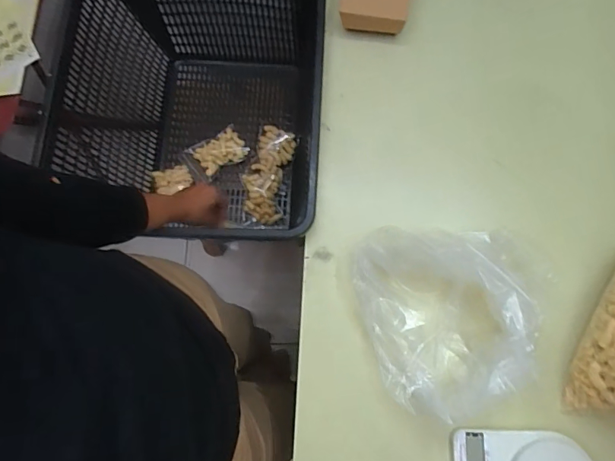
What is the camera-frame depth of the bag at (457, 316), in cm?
58.2
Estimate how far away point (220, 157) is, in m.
0.951
